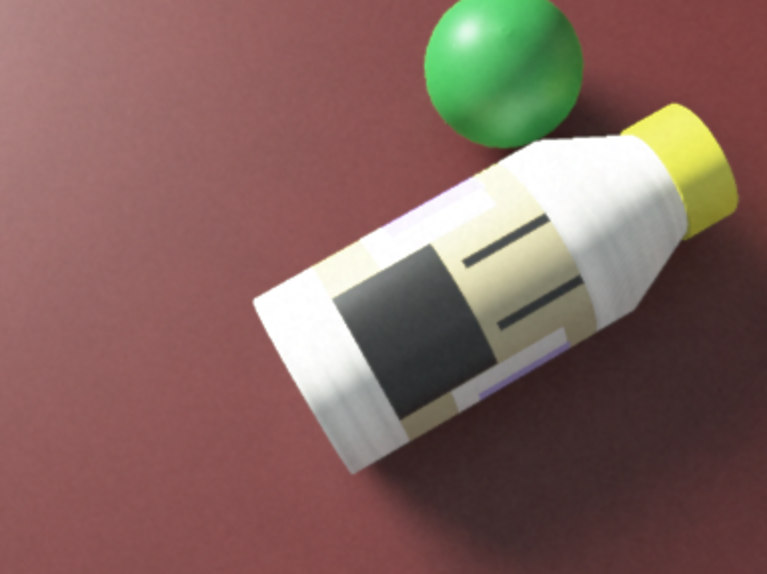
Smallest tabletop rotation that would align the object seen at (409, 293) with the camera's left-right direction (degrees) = 30
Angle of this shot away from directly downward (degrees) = 16
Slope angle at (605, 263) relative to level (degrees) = 37
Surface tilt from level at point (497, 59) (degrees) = 21
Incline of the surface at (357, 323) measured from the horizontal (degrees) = 3
